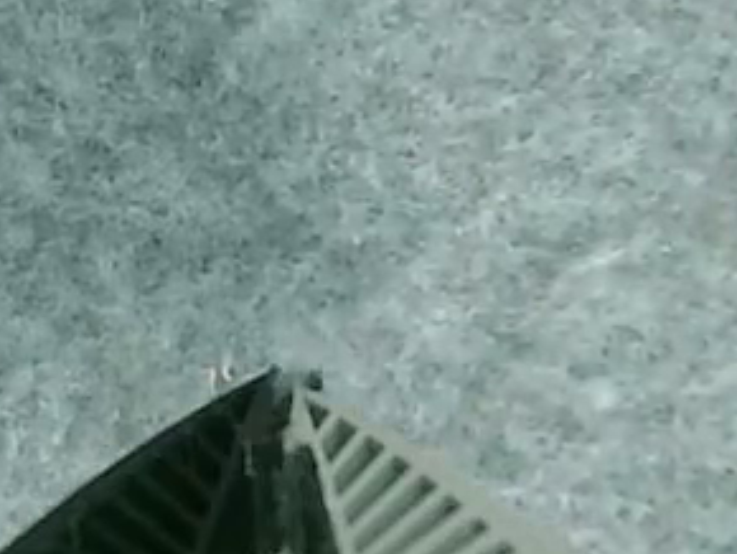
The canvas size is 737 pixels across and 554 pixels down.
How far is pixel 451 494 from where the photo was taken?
0.105 metres

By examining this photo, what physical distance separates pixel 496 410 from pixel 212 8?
0.062m

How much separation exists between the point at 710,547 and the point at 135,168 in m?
0.087

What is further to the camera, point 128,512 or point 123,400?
point 123,400

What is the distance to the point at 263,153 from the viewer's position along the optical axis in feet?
0.472

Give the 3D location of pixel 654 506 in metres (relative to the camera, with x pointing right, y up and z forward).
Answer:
(0.036, -0.029, 0.147)

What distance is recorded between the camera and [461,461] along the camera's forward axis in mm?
147

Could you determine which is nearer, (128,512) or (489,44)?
(128,512)

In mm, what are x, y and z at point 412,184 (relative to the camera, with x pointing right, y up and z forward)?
(6, 12, 144)

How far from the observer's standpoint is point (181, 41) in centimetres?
14.3

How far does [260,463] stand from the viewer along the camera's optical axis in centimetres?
12.1

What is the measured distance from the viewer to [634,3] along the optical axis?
142 millimetres

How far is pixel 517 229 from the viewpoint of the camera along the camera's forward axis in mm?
144

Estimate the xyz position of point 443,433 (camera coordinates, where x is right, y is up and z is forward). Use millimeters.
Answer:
(9, -20, 147)

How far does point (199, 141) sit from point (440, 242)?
0.109 ft

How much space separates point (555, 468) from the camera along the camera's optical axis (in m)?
0.147

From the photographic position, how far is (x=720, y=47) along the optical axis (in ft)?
0.467

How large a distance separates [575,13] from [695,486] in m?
0.061

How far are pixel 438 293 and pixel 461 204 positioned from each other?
12mm

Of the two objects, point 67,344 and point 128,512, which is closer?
point 128,512

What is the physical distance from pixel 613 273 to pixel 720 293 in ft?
0.044
